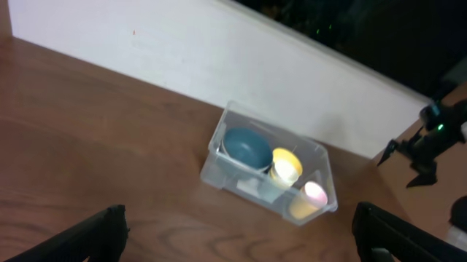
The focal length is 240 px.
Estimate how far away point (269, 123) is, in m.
0.82
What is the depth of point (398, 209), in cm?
97.9
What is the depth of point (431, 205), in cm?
93.7
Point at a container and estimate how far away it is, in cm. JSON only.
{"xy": [226, 174], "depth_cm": 62.9}
